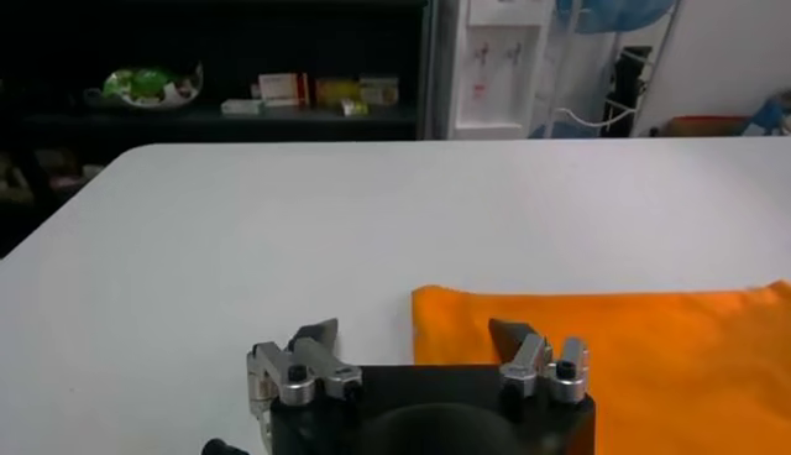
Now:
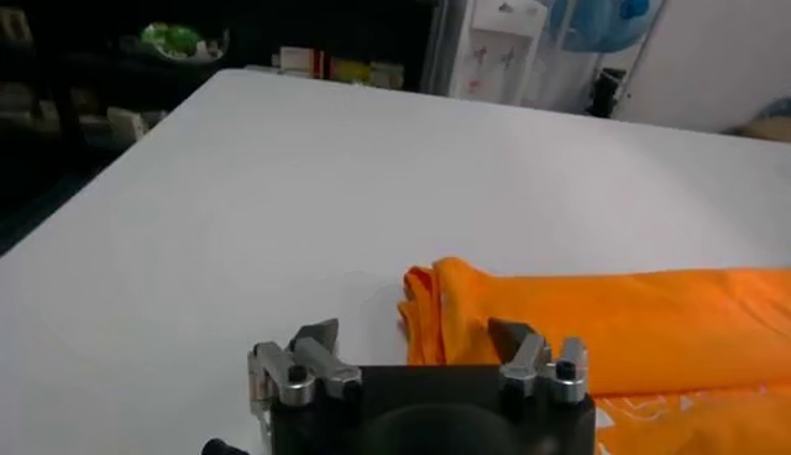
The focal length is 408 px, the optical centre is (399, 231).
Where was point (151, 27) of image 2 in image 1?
[114, 76]
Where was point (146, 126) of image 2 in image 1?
hidden
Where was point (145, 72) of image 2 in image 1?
[113, 125]
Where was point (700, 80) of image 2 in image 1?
[738, 45]
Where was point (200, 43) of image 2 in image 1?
[168, 86]
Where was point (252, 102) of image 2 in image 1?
[155, 202]
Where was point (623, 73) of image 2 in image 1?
[648, 51]
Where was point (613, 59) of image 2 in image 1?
[635, 35]
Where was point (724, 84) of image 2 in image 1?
[768, 45]
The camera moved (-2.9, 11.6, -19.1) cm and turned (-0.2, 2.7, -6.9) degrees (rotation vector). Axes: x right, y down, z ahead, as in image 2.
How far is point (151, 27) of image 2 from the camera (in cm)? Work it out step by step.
Same point in image 1: (114, 76)
Lens distortion: small
Corrected for the turn = (114, 76) rotated by (0.2, -2.7, 6.9) degrees = (106, 34)
Shift in x = 106 - 151 = -45 px
Pixels from centre = 106 - 399 = -293 px
Depth = (focal length · move right - pixels from centre · move ahead) / shift = (408 · (-2.9) - (-293) · (-19.1)) / (-45) = (-1183.2 - 5596.3) / (-45) = -6779.5 / (-45) = 150.7 cm
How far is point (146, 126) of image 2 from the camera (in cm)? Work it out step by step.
Same point in image 1: hidden, so can't triangulate
Depth by eye ≈ 177.3 cm
